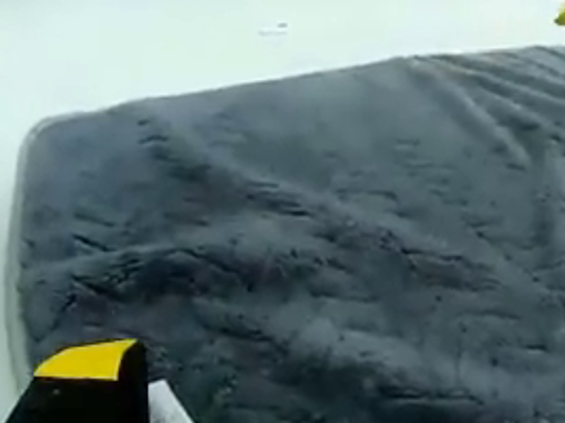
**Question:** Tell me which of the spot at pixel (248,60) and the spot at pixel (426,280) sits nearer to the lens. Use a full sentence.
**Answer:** Between the spot at pixel (248,60) and the spot at pixel (426,280), the one closer to the camera is the spot at pixel (426,280).

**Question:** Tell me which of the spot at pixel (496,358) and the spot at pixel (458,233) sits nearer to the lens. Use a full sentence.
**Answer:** Between the spot at pixel (496,358) and the spot at pixel (458,233), the one closer to the camera is the spot at pixel (496,358).

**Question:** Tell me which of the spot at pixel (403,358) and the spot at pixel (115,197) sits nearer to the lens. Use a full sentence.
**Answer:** Between the spot at pixel (403,358) and the spot at pixel (115,197), the one closer to the camera is the spot at pixel (403,358).

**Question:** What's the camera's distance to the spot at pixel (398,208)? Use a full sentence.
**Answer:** From the lens, the spot at pixel (398,208) is about 0.230 m away.

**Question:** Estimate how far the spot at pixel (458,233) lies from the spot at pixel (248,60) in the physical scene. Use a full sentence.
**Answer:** Taking depth into account, the spot at pixel (248,60) and the spot at pixel (458,233) are 0.281 m apart.

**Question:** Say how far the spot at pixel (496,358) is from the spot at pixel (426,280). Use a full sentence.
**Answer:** From the spot at pixel (496,358) to the spot at pixel (426,280) it is 0.049 m.

